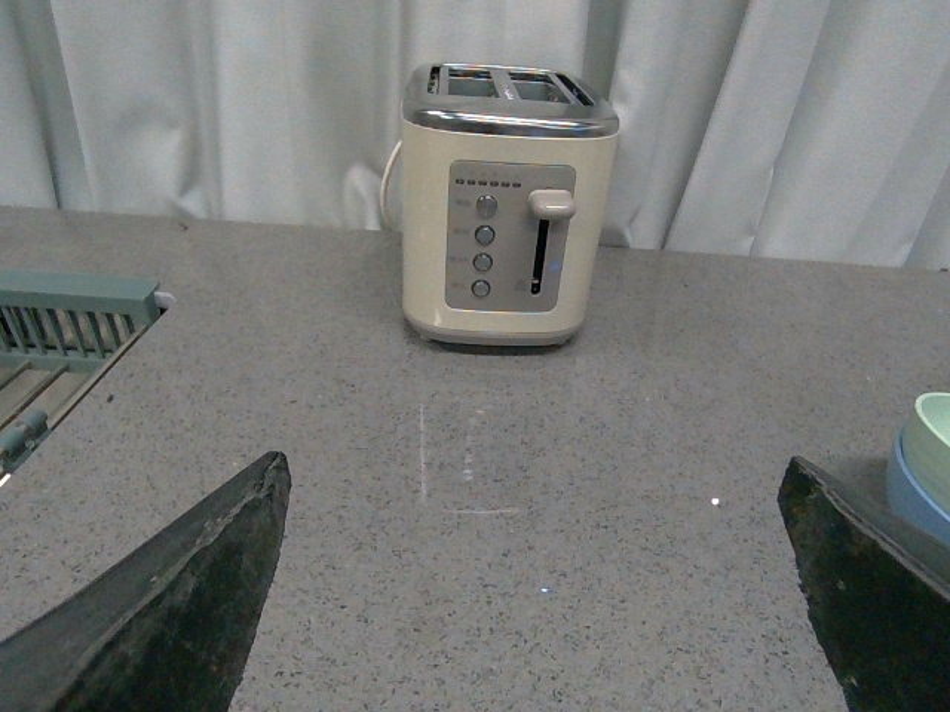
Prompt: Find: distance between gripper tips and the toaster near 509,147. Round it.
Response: 33cm

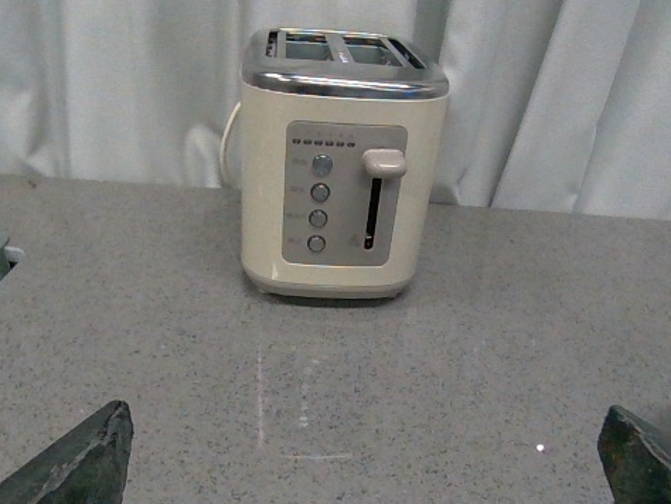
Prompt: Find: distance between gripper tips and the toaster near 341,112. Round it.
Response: 33cm

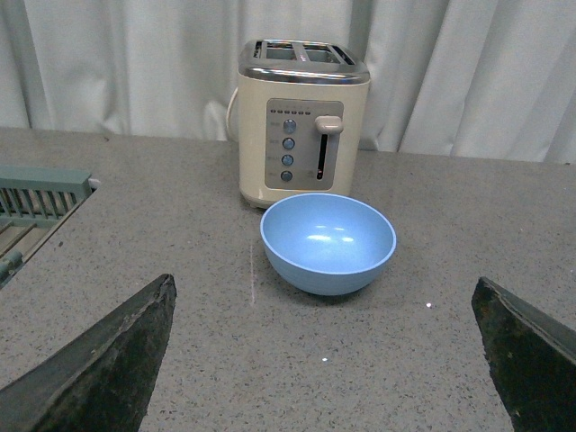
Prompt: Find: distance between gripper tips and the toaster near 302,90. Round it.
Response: 33cm

